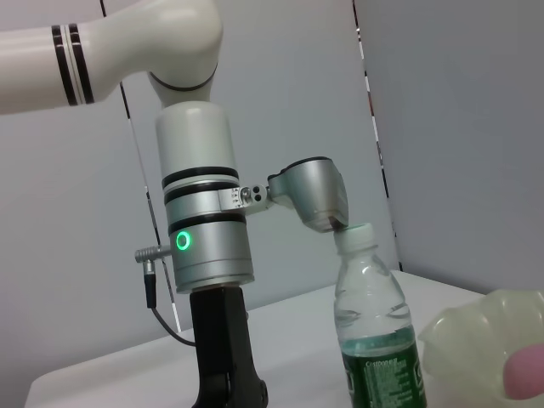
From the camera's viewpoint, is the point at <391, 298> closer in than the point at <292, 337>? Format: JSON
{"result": true}
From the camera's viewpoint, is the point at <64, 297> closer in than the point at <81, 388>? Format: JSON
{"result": false}
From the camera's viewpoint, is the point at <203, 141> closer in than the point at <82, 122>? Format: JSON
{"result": true}
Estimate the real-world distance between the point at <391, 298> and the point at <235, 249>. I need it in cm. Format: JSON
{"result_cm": 12.4}
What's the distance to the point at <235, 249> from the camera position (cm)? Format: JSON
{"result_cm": 37.6}
